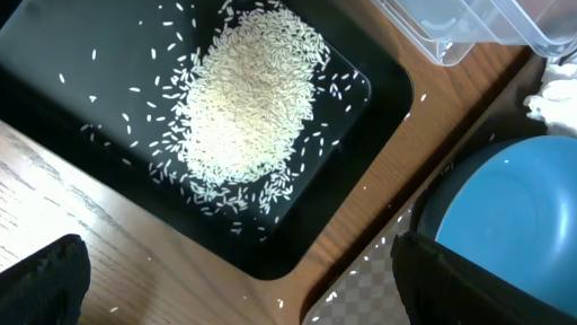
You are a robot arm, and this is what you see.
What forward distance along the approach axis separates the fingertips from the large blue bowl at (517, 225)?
Approx. 0.20 meters.
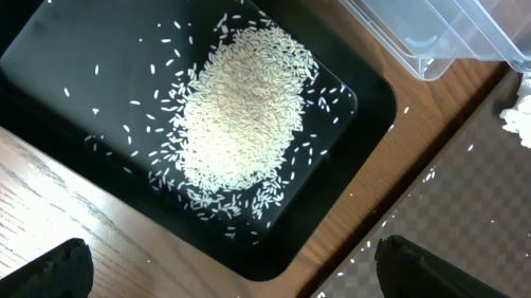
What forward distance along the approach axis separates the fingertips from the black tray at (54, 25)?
Approx. 0.18 meters.
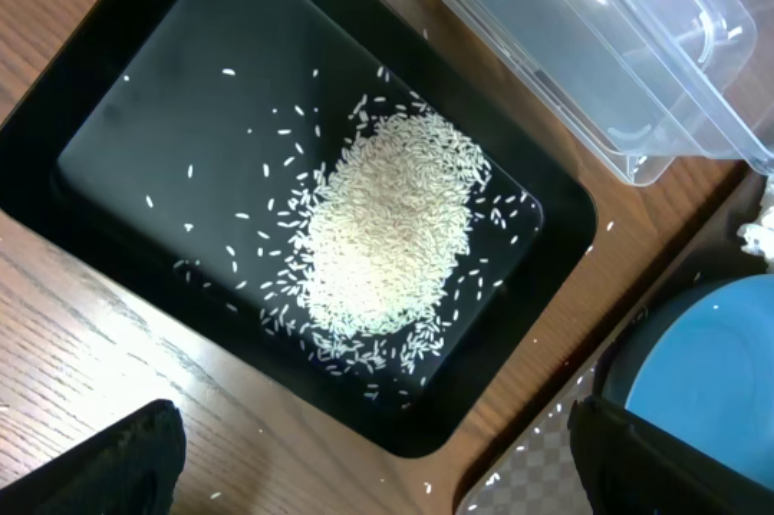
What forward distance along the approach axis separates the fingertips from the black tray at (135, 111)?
Approx. 0.18 meters.
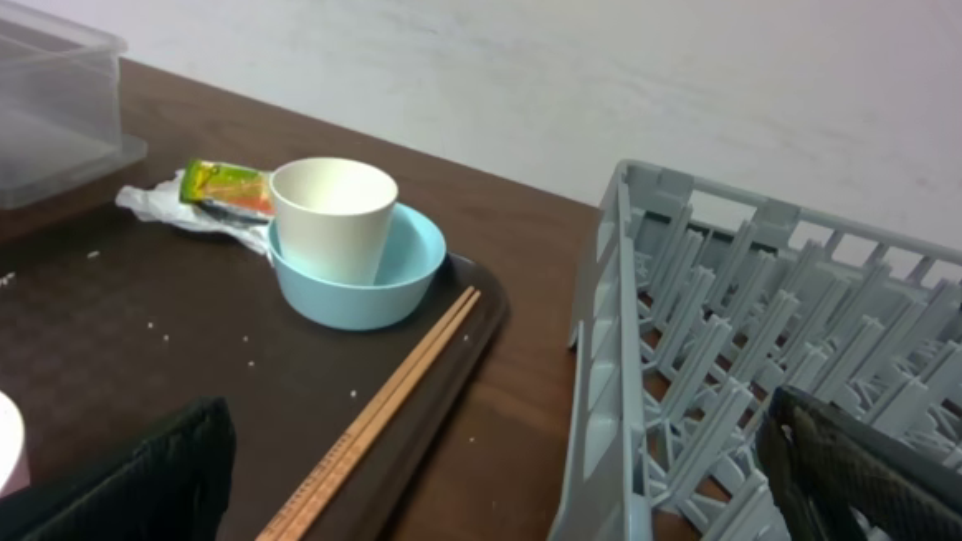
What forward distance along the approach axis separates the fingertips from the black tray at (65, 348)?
Approx. 0.16 meters.
